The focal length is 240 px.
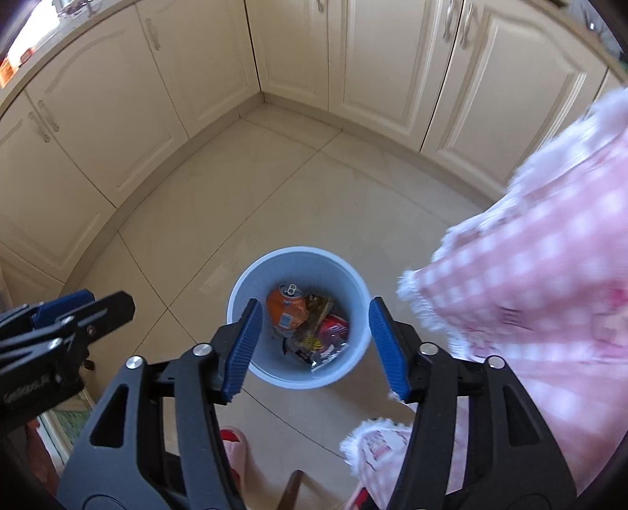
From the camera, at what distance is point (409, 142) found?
767mm

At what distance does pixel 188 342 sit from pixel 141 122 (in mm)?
753

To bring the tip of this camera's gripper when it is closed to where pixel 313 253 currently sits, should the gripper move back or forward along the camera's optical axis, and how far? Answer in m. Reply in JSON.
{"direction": "forward", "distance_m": 0.286}

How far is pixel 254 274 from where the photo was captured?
400 mm

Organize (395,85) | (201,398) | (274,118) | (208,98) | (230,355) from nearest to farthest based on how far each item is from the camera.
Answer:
(201,398) < (230,355) < (395,85) < (208,98) < (274,118)

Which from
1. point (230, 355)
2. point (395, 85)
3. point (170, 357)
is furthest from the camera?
point (395, 85)

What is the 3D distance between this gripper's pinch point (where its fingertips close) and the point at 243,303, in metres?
0.297

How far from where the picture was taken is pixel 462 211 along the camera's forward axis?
73.1 centimetres

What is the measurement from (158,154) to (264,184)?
46.1 cm

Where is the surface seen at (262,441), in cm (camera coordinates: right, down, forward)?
(-13.5, 50.5, 45.4)

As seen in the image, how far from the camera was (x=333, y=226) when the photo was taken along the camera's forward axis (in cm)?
72.3

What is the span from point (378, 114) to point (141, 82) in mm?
842

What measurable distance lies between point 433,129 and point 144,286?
1088 mm

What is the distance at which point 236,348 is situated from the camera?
0.237 feet

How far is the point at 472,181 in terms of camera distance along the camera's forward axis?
695mm

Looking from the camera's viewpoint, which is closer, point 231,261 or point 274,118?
point 231,261

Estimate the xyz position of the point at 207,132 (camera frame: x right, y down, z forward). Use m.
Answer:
(-0.468, -0.483, 0.899)

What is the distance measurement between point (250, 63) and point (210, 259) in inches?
33.66

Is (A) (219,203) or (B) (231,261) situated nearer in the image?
(B) (231,261)

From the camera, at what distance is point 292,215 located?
748 millimetres

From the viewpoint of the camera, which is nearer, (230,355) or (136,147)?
(230,355)

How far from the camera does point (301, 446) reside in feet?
1.467

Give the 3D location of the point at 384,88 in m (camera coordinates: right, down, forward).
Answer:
(0.226, -0.507, 0.650)

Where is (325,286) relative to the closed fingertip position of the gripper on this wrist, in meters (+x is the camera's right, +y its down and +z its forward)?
(0.022, 0.055, 0.380)

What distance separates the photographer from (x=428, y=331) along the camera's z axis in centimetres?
56.7

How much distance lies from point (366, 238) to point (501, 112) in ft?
1.838

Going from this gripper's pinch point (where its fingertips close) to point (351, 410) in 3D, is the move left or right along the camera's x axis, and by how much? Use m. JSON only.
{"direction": "right", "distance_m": 0.087}
